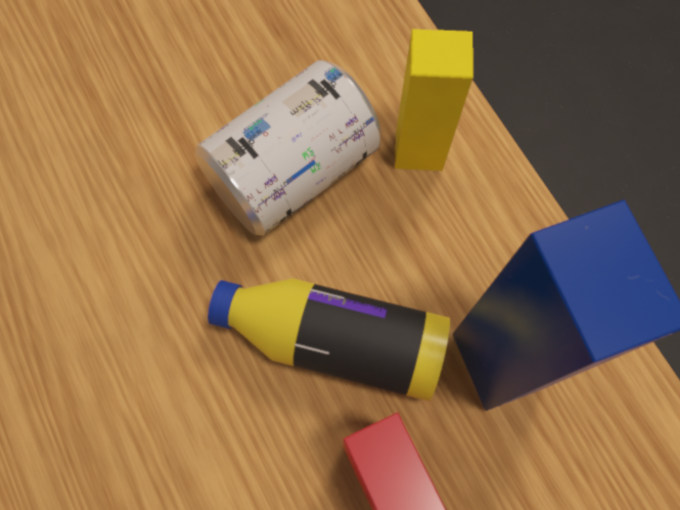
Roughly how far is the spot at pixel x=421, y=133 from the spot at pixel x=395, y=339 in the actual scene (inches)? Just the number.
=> 5.6
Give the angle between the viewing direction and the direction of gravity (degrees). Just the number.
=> 19
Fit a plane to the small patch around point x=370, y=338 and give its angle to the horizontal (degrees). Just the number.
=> 8
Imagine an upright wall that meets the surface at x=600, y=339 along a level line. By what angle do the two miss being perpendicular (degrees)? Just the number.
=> 0
